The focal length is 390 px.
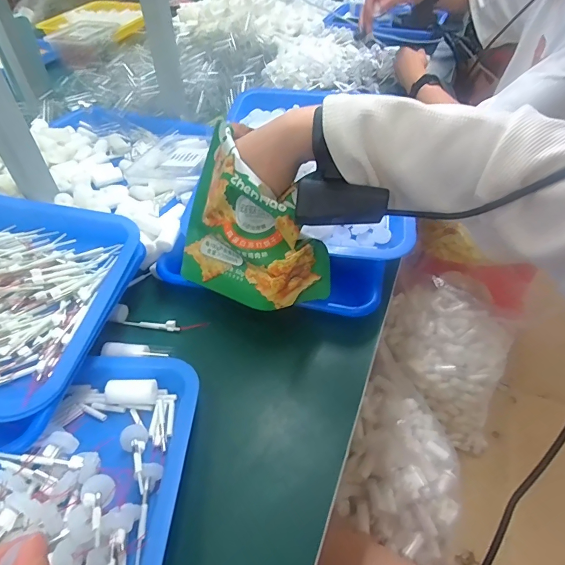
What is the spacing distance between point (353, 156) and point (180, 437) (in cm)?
25.4

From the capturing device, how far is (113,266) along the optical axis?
39.3cm

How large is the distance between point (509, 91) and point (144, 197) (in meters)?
0.555

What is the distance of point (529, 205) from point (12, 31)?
886mm

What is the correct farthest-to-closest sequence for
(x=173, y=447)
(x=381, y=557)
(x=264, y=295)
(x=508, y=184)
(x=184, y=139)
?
(x=184, y=139) → (x=381, y=557) → (x=264, y=295) → (x=173, y=447) → (x=508, y=184)

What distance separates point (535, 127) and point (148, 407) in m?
0.357

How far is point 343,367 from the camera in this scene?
40.9cm

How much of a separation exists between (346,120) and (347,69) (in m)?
0.661

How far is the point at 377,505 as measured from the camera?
0.630 meters

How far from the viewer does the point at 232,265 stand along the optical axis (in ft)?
1.259

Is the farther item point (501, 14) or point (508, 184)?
point (501, 14)

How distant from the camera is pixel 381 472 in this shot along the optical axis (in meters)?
0.655

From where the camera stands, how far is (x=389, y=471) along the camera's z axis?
0.653m

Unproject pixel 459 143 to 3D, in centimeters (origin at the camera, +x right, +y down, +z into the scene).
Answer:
(11.5, -9.0, 25.6)

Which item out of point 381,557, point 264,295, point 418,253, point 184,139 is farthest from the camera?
point 418,253

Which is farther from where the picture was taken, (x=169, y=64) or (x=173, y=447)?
(x=169, y=64)

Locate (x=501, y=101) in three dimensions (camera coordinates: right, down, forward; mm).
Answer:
(334, -275, 599)

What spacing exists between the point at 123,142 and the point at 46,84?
305mm

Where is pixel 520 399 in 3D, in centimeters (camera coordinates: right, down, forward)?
(69.6, 34.3, 115.3)

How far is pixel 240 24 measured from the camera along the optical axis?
3.417ft

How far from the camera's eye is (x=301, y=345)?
40.3 cm

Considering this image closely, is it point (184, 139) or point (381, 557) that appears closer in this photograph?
point (381, 557)

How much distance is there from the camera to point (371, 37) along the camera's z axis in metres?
1.043
